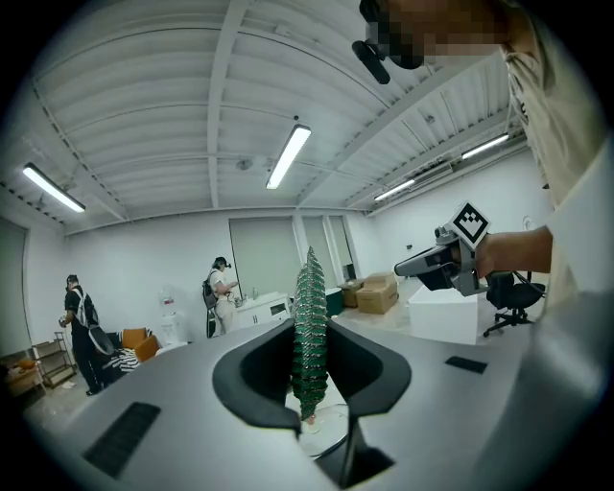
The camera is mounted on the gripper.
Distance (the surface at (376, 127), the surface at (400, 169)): 1.72 m
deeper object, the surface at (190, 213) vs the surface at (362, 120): The surface at (190, 213)
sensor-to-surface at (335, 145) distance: 1.96 m
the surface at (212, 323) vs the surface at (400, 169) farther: The surface at (400, 169)
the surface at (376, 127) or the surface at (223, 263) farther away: The surface at (223, 263)
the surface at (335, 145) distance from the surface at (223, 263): 2.63 m
